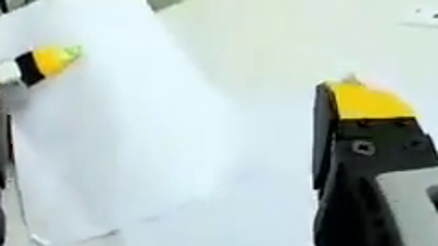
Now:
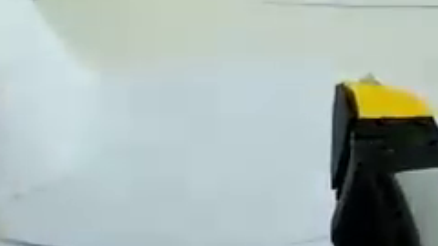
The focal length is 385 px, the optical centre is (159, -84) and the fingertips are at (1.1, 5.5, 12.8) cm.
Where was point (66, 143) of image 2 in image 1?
[199, 167]
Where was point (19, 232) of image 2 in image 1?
out of view
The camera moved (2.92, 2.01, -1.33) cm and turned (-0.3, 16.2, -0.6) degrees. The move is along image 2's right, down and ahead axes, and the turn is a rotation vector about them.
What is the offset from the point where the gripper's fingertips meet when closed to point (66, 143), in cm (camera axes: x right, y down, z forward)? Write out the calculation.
In image 1: (199, 167)
Lens distortion: too large to triangulate
Depth by eye: about 28.0 cm
Right of the camera: about -7.9 cm
Down from the camera: about 19.3 cm
From the fingertips = (right, down, depth) - fingertips = (-7.9, 19.3, 28.0) - (1.1, 5.5, 12.8) = (-9.0, 13.8, 15.2) cm
Between the fingers? no
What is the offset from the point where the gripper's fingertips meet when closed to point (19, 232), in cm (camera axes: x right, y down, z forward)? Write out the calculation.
In image 1: out of view, so can't triangulate
Depth by eye: about 17.8 cm
Right of the camera: about -9.4 cm
Down from the camera: about 21.1 cm
From the fingertips = (right, down, depth) - fingertips = (-9.4, 21.1, 17.8) - (1.1, 5.5, 12.8) = (-10.5, 15.6, 5.0) cm
Between the fingers? no
